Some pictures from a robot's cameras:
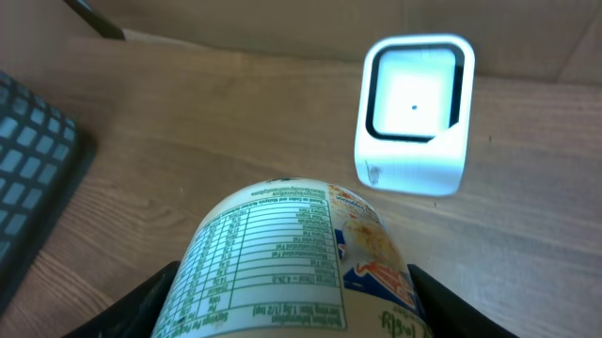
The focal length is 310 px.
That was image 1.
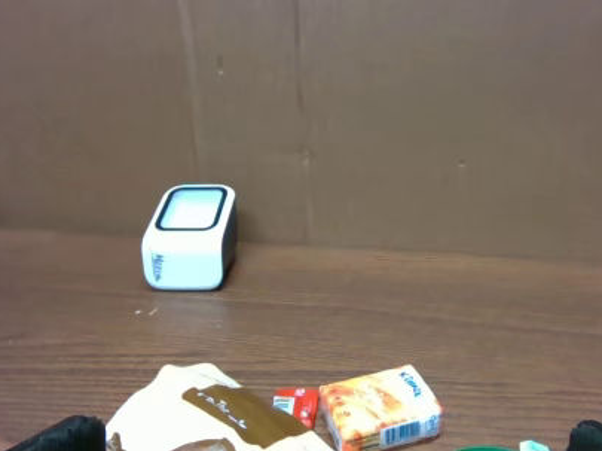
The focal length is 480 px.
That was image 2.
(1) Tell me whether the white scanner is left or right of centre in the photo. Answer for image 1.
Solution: right
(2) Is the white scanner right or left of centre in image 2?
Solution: left
